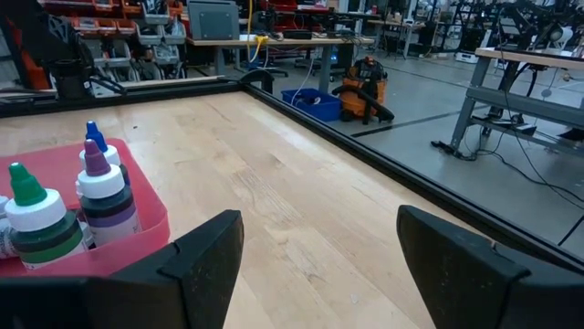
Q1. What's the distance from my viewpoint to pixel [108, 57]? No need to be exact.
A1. About 181cm

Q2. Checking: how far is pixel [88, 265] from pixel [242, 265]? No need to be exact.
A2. About 12cm

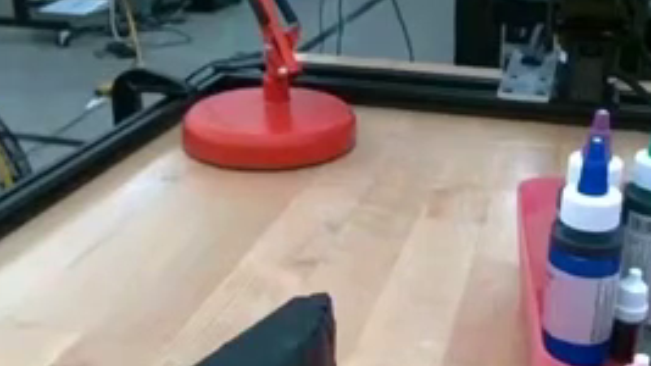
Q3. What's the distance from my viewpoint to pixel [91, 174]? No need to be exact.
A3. About 63cm

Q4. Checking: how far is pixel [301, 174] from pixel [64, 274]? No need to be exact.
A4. About 20cm

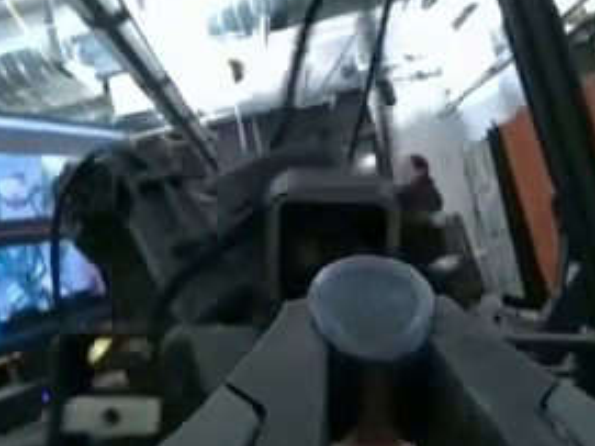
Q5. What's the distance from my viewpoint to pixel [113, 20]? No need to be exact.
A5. About 311cm

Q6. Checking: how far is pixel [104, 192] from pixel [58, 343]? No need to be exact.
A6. About 28cm

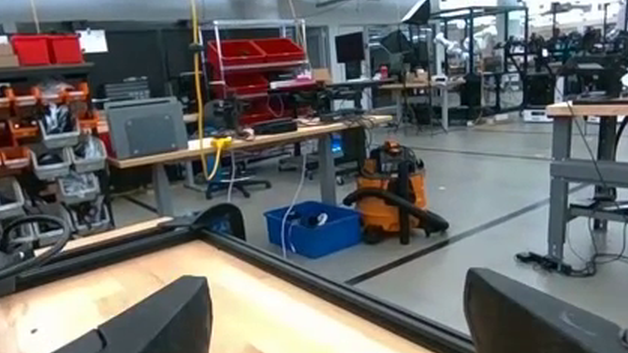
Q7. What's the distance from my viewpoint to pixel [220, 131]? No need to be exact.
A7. About 269cm

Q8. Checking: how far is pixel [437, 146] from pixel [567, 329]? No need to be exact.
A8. About 547cm

